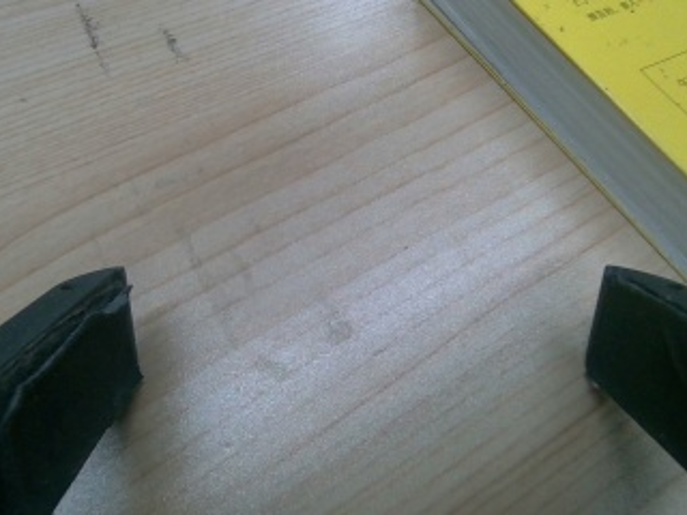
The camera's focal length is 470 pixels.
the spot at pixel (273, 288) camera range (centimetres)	10.5
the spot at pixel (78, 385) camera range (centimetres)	6.6
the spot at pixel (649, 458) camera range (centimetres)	9.4
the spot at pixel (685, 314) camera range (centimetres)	7.1
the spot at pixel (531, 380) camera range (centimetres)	10.0
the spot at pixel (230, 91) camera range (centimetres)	13.0
